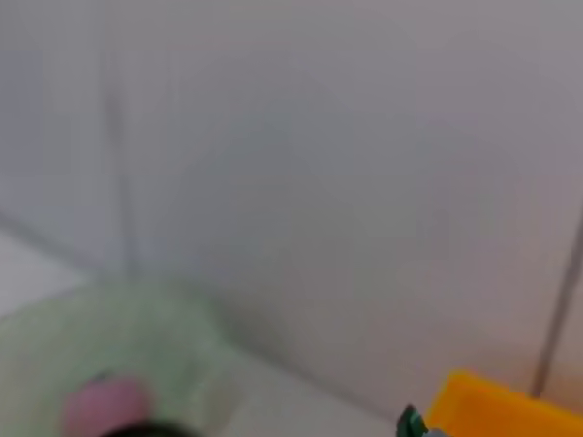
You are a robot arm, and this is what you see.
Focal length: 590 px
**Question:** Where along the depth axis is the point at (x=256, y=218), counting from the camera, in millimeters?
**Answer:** 483

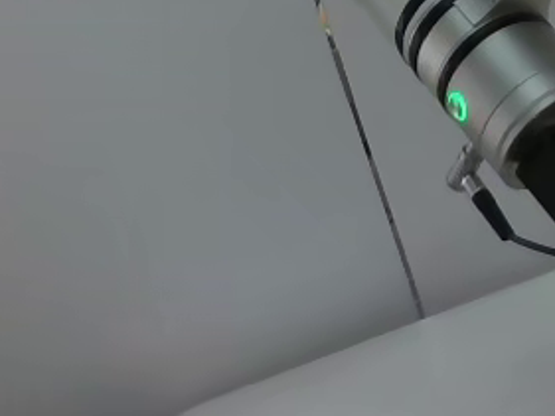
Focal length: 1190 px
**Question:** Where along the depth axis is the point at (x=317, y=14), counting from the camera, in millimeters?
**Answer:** 854

